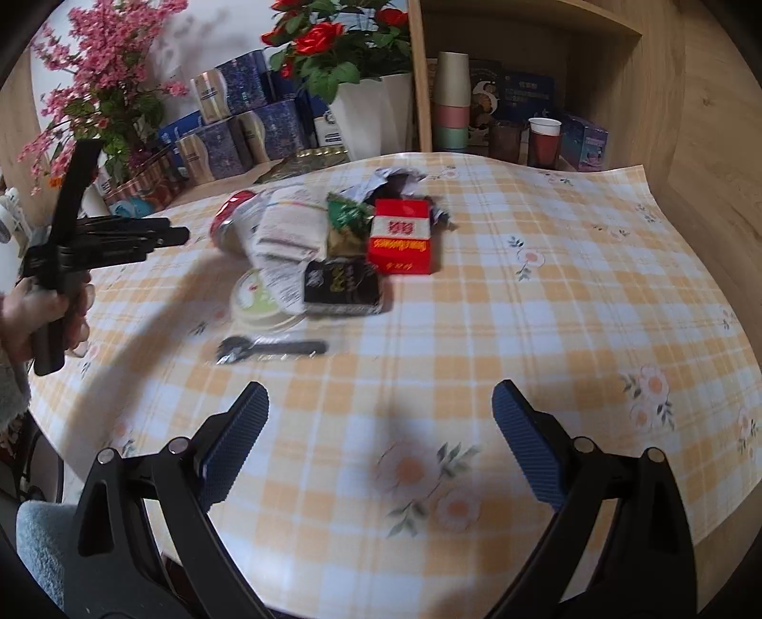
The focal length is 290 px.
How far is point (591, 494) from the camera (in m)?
0.05
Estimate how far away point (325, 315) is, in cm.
25.1
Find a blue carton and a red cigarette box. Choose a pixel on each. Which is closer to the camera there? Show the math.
Blue carton: at (583, 143), depth ≈ 44.7 cm
Red cigarette box: at (400, 233), depth ≈ 27.4 cm
Comparison: 27.4 < 44.7
Answer: red cigarette box
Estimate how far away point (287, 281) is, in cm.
24.3
